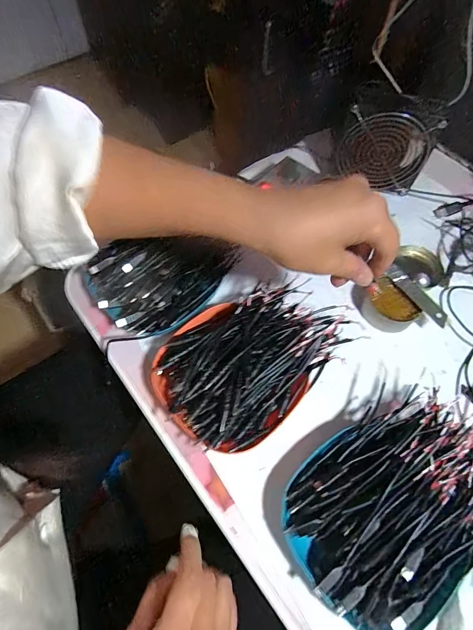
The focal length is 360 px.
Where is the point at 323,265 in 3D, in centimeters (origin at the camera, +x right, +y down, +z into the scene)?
(6.2, -3.6, 25.3)

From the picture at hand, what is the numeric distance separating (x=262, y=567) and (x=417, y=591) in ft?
0.403

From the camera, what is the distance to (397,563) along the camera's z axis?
27.7cm

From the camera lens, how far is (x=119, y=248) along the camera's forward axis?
392mm

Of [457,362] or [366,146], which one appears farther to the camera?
[366,146]

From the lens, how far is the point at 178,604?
25.8 centimetres

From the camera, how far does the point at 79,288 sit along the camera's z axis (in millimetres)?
422

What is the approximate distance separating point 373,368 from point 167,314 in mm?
236

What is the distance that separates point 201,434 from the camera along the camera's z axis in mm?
320

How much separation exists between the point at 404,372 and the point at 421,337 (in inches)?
2.09

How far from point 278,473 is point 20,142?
1.095 ft

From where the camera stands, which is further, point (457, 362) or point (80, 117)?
point (457, 362)

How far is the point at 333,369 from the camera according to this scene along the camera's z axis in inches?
15.27

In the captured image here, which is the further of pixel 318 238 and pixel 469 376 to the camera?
pixel 469 376

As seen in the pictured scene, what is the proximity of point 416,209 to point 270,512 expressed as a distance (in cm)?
43.6

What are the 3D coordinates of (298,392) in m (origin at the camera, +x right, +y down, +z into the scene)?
(0.061, 0.076, 0.346)

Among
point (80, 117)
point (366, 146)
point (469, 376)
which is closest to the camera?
point (80, 117)

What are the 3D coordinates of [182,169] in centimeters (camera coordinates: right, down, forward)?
(-3.6, -9.7, 23.7)

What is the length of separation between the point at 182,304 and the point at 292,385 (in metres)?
0.144

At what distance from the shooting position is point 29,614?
0.232 metres

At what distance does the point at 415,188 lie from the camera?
508mm

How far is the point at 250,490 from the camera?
33.4 centimetres

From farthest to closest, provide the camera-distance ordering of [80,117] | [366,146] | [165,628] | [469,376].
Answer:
[366,146] → [469,376] → [165,628] → [80,117]
